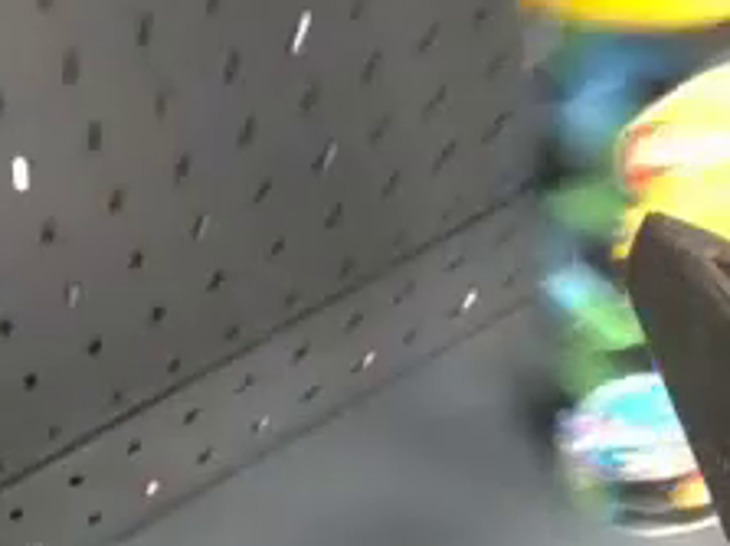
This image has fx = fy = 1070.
* **range to the surface at (509, 50):** 0.420 m
* **closest to lens, the surface at (14, 299) or the surface at (309, 273):** the surface at (14, 299)
* **the surface at (702, 132) distance from viewpoint:** 0.289 m
* **the surface at (610, 27) observed depth:** 0.275 m
* **the surface at (11, 482) ↔ the surface at (610, 27) distance:** 0.246 m
* **3D distance between the surface at (338, 47) and the surface at (702, 132):** 0.129 m
